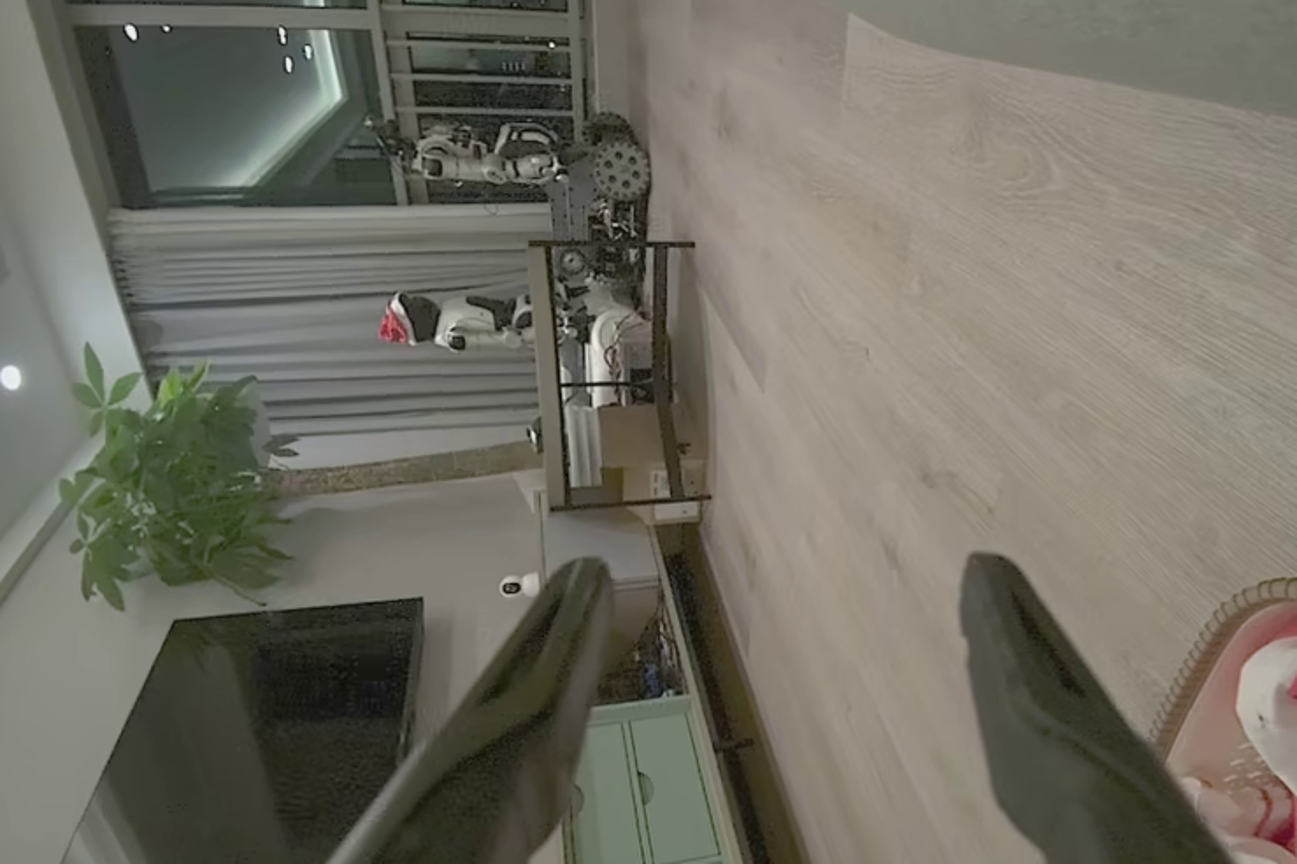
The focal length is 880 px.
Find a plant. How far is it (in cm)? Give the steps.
Pixel: (174, 497)
Edge pixels: (65, 478), (266, 470)
Size in the image = √((266 - 65)² + (478 - 470)²) = 201 px
Actual size ≈ 80.7 cm
Distance from the camera = focal length × actual size / size in the image = 880 × 80.7 / 201 = 353.3 cm
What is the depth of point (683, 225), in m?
2.699
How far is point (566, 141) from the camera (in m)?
3.454
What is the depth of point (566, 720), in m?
0.108
